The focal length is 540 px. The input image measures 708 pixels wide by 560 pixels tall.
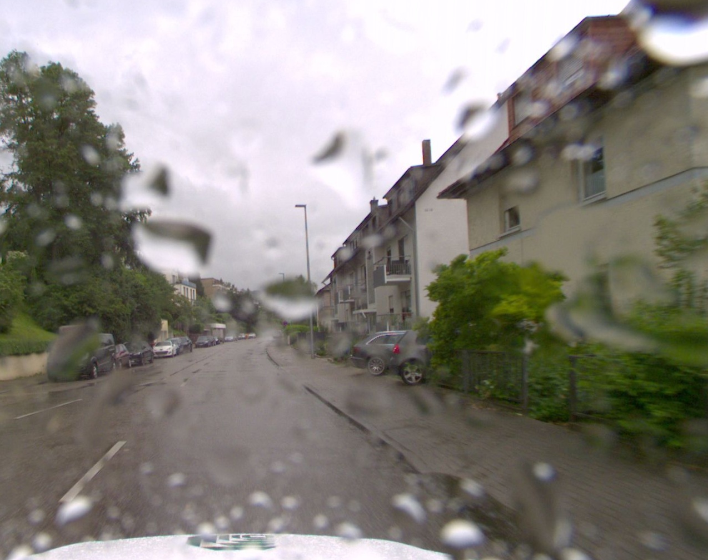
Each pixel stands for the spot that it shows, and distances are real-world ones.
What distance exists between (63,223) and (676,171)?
39932 mm

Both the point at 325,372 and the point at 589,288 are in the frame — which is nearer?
the point at 589,288

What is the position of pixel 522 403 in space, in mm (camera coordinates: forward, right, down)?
(9424, 2548, 1988)

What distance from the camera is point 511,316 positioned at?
10945mm

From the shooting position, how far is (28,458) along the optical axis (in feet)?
20.5

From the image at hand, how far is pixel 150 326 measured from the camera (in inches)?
2019

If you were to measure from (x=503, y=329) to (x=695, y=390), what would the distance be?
526 cm

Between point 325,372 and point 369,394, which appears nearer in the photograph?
point 369,394

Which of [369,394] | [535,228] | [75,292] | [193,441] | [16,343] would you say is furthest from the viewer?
[75,292]

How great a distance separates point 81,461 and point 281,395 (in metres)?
7.89

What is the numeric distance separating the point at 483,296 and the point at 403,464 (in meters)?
5.26

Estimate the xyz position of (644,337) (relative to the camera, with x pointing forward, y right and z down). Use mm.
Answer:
(6982, 3103, 676)

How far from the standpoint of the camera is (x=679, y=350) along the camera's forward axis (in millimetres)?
6613

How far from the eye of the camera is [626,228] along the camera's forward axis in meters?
13.5

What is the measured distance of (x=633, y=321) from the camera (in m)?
6.98

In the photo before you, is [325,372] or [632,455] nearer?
[632,455]

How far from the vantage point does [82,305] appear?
1206 inches

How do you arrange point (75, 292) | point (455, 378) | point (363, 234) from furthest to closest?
point (363, 234)
point (75, 292)
point (455, 378)

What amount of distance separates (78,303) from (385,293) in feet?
61.6

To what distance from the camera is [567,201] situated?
1550cm

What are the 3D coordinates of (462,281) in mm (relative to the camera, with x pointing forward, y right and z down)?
(11846, 2033, 76)

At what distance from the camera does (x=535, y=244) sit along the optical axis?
16.9 meters

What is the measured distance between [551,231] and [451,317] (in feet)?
17.5
